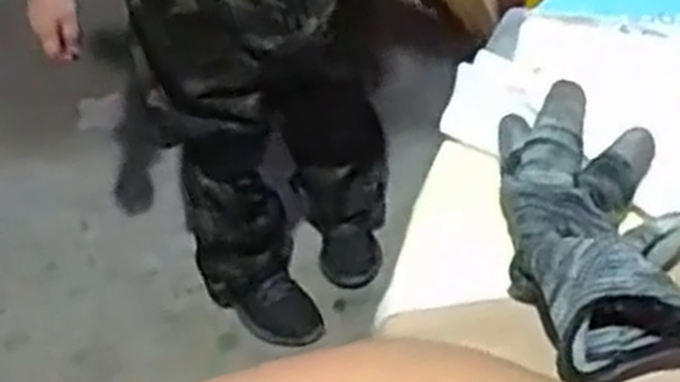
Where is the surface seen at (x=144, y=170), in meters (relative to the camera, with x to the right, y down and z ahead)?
(-0.337, -0.038, 1.777)

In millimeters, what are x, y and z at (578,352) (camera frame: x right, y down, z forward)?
(88, 59, 380)

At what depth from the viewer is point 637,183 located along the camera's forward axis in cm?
46.0

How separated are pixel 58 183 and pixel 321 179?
0.605 meters

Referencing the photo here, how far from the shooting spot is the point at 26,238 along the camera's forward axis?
5.836ft

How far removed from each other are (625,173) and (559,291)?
99 millimetres

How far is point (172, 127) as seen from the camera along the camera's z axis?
1273mm

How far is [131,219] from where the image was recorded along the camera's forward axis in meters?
1.753

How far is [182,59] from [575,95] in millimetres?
793

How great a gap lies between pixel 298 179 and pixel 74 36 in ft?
1.400

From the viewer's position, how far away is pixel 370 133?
58.46 inches

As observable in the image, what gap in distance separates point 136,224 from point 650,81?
1358mm

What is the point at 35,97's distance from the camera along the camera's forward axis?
213.0 cm

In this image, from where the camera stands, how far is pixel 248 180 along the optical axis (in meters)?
1.330

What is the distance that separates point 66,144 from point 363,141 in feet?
2.512

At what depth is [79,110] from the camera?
2070 millimetres

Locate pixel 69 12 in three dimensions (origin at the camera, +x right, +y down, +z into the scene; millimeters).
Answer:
(-300, -200, 1126)

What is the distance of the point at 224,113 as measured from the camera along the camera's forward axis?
1240 millimetres
